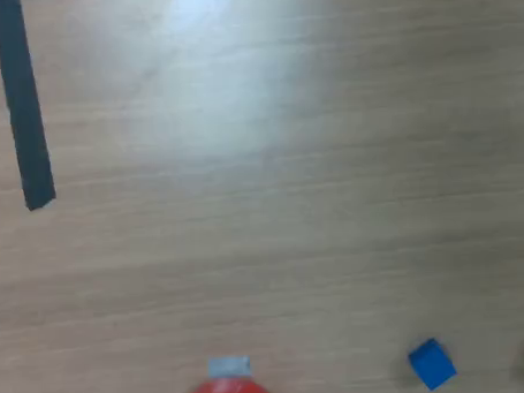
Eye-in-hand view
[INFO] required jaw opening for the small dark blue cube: 1.0 inches.
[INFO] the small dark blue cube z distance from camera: 21.1 inches.
